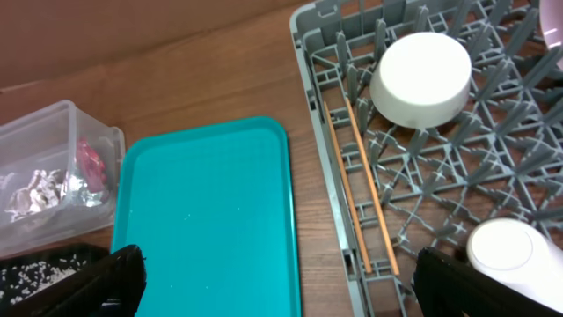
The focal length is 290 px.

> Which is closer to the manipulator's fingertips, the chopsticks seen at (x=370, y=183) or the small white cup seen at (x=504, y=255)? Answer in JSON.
{"estimate": "small white cup"}
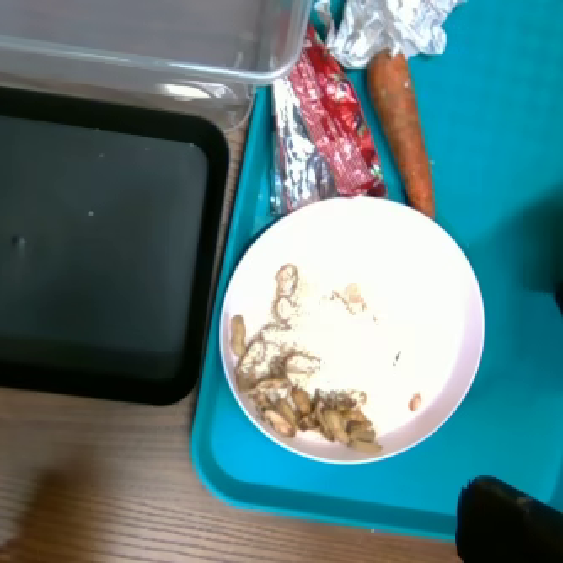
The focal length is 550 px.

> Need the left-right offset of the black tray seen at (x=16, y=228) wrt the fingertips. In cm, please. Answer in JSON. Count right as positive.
{"right_cm": -12.7}
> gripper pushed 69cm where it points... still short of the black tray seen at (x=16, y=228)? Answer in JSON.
{"estimate": false}
